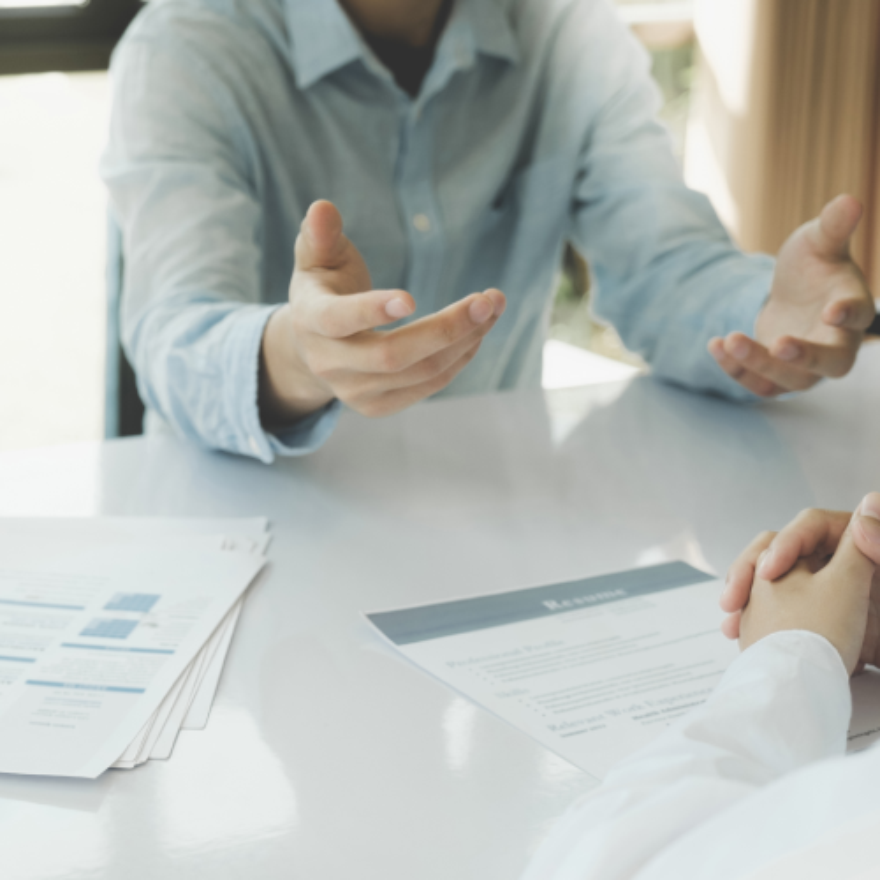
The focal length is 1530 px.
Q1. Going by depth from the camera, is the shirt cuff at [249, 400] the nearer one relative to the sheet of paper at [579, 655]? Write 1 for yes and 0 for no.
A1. 0

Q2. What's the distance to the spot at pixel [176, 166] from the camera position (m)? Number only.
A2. 1.329

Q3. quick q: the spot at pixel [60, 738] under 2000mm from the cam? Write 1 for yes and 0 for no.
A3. 1

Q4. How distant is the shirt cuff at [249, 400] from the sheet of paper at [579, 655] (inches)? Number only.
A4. 14.7

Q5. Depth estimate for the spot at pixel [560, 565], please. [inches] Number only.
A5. 40.7

